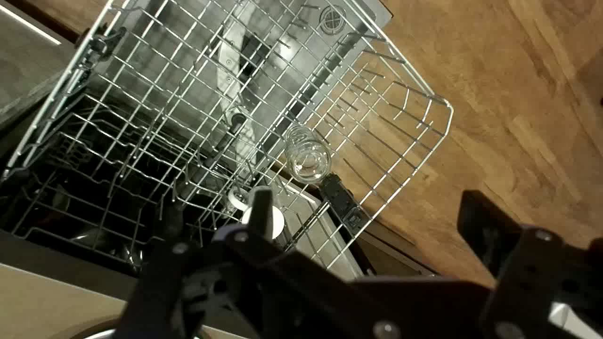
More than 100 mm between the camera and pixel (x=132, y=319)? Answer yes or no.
no

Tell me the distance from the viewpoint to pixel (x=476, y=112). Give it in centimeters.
About 162.0 cm.

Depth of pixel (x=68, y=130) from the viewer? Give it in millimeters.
The camera is 593 mm from pixel (x=68, y=130).

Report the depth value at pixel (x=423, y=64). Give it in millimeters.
1439 mm from the camera.

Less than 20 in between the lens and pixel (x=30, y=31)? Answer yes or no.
no

